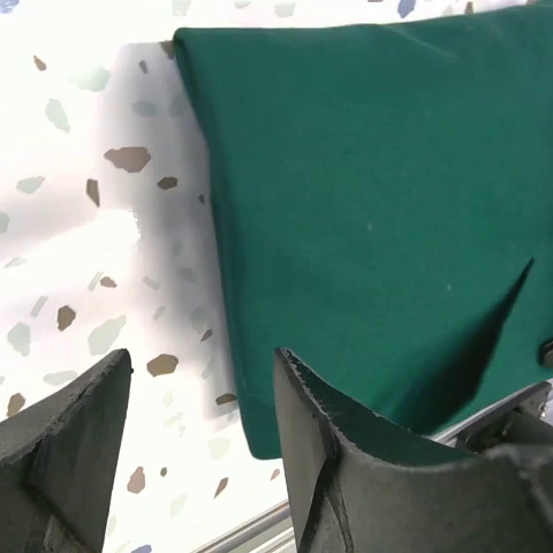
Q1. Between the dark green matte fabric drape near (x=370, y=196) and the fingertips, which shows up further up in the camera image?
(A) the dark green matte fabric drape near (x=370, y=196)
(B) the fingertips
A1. (A)

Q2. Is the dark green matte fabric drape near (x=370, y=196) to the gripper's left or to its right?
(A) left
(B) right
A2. (B)

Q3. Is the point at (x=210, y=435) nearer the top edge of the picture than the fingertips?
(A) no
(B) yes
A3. (A)

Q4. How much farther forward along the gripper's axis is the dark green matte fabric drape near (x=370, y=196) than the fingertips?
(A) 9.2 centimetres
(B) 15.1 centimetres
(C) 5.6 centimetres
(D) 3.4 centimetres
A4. (A)

